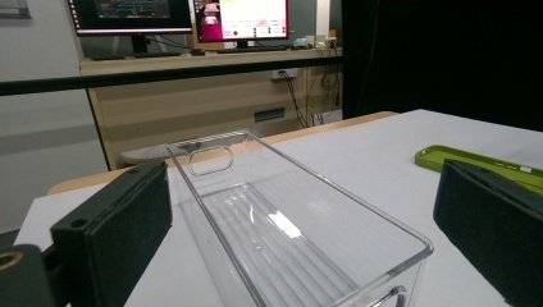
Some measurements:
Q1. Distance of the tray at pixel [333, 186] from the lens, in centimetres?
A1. 21.1 cm

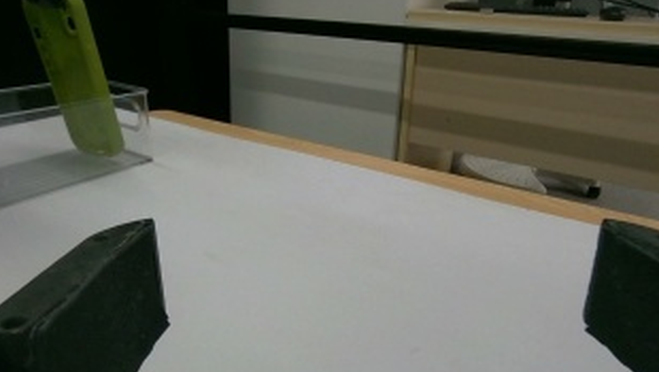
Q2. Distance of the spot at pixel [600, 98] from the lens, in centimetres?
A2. 123.7 cm

